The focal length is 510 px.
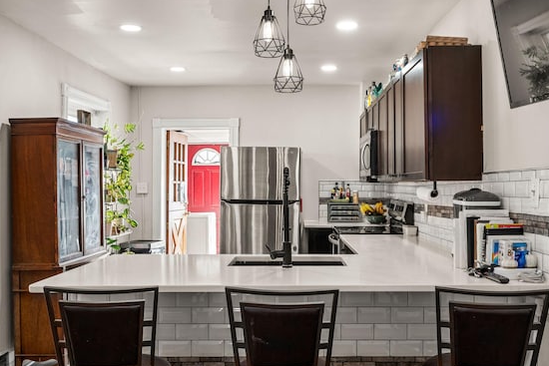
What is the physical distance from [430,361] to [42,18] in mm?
3304

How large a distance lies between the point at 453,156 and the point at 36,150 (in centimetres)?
274

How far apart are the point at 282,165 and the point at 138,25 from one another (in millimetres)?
1735

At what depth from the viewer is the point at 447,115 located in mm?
2832

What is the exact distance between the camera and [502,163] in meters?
2.59

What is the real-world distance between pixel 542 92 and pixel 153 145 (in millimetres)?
4788

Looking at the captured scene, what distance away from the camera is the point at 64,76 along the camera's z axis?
4476 millimetres

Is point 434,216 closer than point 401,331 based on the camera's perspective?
No

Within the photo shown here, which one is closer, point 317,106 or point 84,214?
point 84,214

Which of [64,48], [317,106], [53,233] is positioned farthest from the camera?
[317,106]

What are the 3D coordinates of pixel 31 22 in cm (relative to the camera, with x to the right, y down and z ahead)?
(-172, -114, 371)

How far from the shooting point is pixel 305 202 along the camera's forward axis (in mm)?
5959

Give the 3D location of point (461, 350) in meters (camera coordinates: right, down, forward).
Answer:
(0.66, 0.59, 1.80)

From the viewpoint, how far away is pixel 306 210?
5977 mm

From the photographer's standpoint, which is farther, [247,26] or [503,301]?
[247,26]

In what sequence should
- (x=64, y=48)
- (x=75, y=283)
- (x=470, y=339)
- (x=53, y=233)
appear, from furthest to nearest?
1. (x=64, y=48)
2. (x=53, y=233)
3. (x=75, y=283)
4. (x=470, y=339)

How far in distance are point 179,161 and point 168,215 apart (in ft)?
2.82

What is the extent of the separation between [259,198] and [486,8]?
8.34 ft

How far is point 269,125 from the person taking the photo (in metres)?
6.01

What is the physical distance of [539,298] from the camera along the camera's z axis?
2.18m

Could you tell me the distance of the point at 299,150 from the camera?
4.76 meters

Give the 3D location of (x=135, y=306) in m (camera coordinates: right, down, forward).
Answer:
(-0.50, 0.44, 1.84)

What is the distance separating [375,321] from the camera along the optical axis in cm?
234
